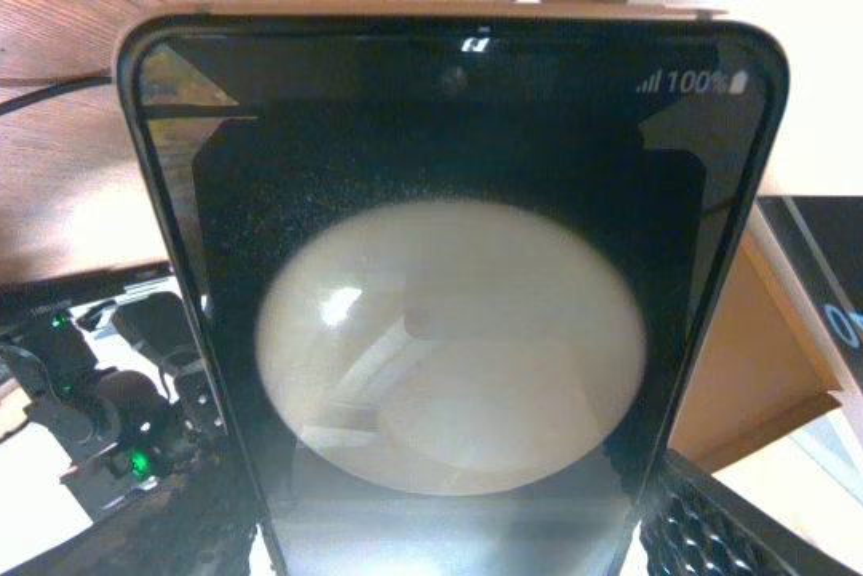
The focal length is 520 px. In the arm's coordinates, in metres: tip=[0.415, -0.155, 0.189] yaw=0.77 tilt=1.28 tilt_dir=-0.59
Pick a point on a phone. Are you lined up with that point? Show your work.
Phone: at (457, 320)
Spot straight below the gripper: (452, 472)
Offset right in the image ≈ 0.019 m
Offset up in the image ≈ 0.021 m
Image right, in the arm's axes = (cos(yaw), sin(yaw)) = (cos(0.77), sin(0.77)) = (0.718, 0.696)
Image up, in the arm's axes = (-sin(yaw), cos(yaw)) = (-0.696, 0.718)
Move = offset right · image right + offset up · image up = 0.019 · (0.718, 0.696) + 0.021 · (-0.696, 0.718) = (-0.001, 0.028) m
New position = tip + move = (0.415, -0.155) + (-0.001, 0.028) = (0.414, -0.127) m
Distance to move = √((-0.001)² + 0.028²) = 0.028 m
Lined up (within 0.02 m)? 0.028 ≥ 0.02, so no
